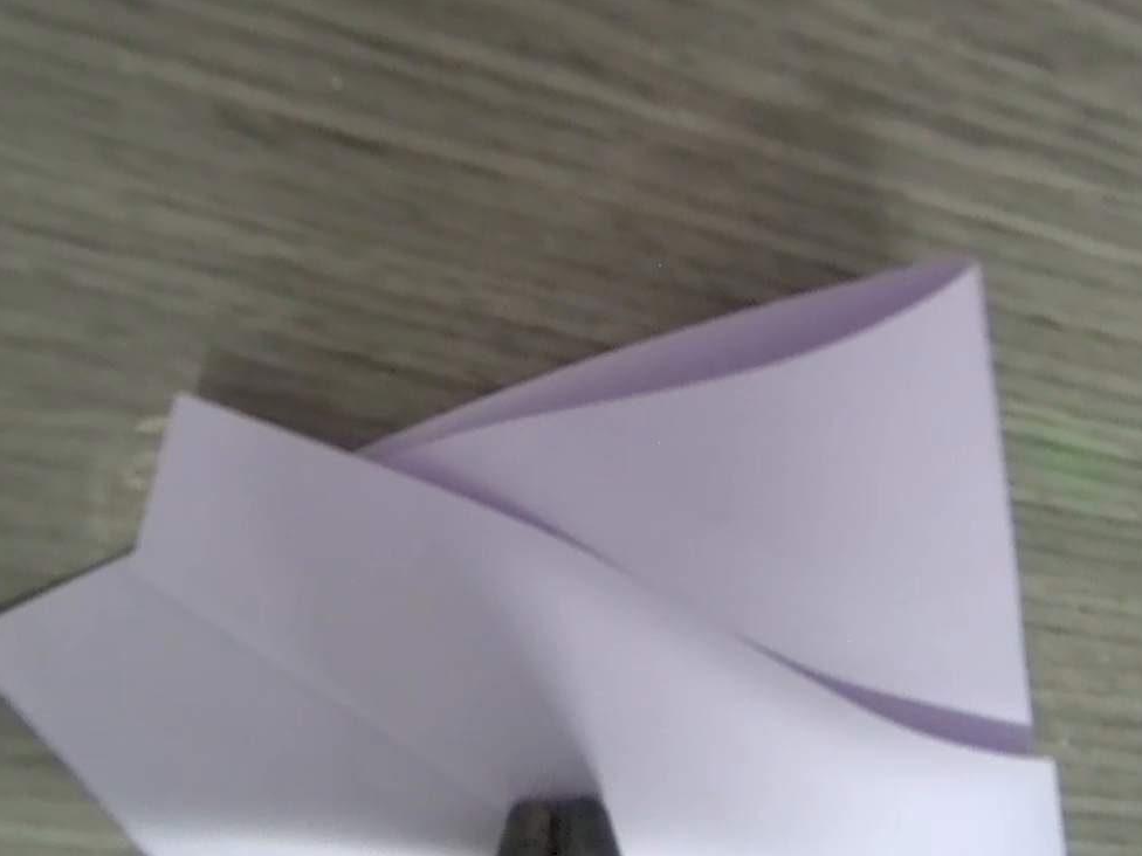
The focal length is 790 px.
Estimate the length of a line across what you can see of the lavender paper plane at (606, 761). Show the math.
Physical span: about 10.7 cm
Endpoints: (130, 834), (1027, 698)
Span in pixels = sqrt((1027 - 130)^2 + (834 - 698)^2) = 907 px
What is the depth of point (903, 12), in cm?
6.4
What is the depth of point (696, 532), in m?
0.080
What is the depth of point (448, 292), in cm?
6.8
